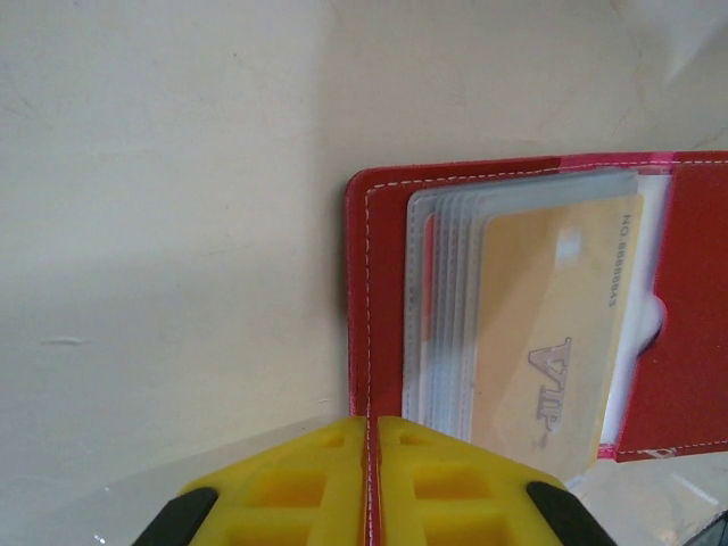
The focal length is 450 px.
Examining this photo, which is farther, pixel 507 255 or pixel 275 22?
pixel 507 255

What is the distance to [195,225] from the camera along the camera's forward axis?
73mm

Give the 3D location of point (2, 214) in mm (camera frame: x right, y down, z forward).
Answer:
(-49, -8, 60)

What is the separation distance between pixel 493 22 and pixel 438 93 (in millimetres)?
19

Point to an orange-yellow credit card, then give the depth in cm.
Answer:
[552, 324], 10.6 cm

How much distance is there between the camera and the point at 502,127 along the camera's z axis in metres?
0.099

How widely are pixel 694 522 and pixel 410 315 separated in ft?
0.876

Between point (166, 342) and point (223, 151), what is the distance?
34 millimetres

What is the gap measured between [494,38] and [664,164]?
0.210 feet

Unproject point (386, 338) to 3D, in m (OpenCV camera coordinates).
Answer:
(0.004, 0.013, 0.089)

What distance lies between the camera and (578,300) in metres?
0.108

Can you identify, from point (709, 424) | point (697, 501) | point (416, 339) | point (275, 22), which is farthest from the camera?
point (697, 501)

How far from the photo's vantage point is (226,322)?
0.080 metres

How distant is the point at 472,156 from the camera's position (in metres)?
0.097

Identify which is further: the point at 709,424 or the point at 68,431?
the point at 709,424

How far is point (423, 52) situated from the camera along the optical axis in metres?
0.084

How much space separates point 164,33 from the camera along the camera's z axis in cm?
6.4

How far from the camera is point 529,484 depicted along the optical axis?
0.208 feet
